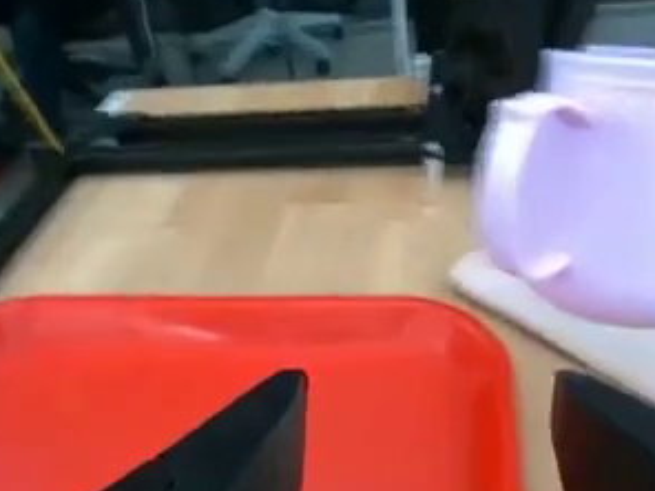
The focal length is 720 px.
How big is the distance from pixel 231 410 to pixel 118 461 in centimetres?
31.1

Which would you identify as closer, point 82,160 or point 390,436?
point 390,436

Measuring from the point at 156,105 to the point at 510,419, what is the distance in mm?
498

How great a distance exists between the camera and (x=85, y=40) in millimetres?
2181

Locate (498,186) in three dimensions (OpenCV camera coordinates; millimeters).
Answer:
(54, -18, 224)

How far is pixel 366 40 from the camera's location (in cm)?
291.4

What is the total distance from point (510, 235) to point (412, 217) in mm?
292

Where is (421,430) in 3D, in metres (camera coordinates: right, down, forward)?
(0.048, 0.095, 0.362)

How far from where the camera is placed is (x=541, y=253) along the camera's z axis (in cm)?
23.8

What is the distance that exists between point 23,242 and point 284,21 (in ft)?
8.460

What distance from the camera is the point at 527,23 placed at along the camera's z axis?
9.54 inches

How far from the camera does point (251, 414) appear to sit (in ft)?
0.284

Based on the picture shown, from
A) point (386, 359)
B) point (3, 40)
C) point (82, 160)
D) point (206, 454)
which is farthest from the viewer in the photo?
point (3, 40)

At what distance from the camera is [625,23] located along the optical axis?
0.786 meters

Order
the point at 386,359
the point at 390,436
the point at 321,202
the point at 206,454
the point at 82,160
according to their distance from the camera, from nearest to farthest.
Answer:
the point at 206,454 < the point at 390,436 < the point at 386,359 < the point at 321,202 < the point at 82,160

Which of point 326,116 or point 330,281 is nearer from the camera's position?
point 330,281

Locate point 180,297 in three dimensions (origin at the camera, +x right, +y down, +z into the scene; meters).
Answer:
(-0.090, 0.032, 0.442)

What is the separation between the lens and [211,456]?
0.244 feet

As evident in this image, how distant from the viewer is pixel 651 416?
0.284ft

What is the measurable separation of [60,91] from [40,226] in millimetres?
1626

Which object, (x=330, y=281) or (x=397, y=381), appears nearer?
(x=397, y=381)

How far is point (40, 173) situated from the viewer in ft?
1.976

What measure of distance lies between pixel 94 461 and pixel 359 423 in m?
0.140
